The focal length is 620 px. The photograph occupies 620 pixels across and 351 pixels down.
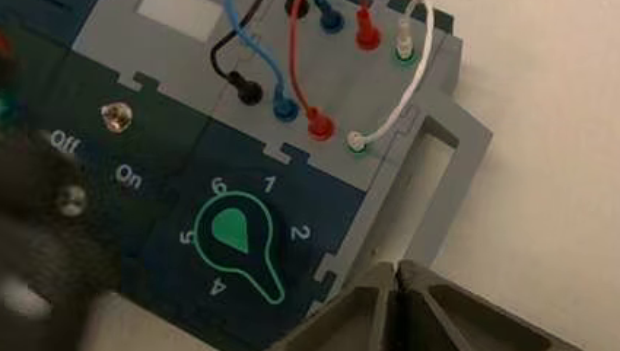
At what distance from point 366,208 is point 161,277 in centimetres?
11.7

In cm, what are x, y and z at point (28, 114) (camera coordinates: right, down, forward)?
(-16.3, -3.6, 37.5)

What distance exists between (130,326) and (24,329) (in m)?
0.318

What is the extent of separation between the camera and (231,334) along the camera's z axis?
1.077 ft

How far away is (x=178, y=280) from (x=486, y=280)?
186 mm

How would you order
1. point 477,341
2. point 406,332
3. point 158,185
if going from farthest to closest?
point 158,185 → point 406,332 → point 477,341

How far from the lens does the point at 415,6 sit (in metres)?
0.339

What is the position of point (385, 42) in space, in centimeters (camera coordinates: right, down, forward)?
(4.2, -7.3, 33.7)

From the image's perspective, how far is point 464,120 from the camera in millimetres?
321

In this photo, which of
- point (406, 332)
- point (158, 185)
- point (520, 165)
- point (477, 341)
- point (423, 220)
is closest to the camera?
point (477, 341)

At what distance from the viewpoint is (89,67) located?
0.372 meters

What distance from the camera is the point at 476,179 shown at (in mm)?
394

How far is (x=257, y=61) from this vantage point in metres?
0.350

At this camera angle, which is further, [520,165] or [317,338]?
[520,165]

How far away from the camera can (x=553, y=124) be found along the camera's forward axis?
1.278 ft

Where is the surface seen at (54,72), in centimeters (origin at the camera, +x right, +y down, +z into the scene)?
(-14.8, -6.1, 37.7)

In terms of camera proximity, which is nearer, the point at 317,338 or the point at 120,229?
the point at 317,338

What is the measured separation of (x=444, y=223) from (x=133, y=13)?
0.217 metres

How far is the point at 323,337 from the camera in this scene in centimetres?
9.7

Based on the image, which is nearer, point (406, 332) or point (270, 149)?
point (406, 332)

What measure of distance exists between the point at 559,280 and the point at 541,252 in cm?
2.0

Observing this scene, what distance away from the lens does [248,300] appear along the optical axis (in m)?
0.329

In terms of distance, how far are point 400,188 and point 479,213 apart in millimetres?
73
